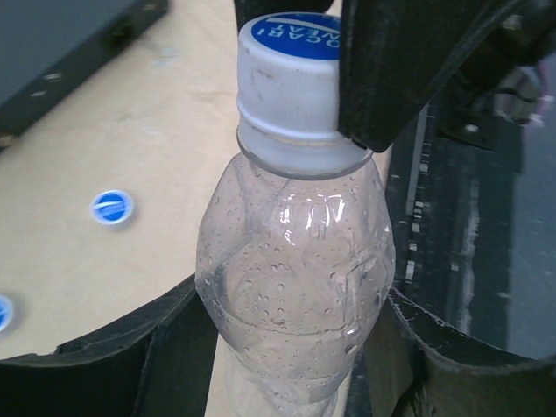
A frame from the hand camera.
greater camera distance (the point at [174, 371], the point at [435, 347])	The point at [174, 371].
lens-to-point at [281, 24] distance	74 mm.
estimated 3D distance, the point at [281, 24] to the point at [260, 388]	113 mm.
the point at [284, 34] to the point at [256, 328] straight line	71 mm.
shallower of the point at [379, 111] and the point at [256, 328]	The point at [379, 111].
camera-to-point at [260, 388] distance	131 mm.
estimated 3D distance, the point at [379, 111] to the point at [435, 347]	46 mm.
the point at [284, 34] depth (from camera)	71 mm.
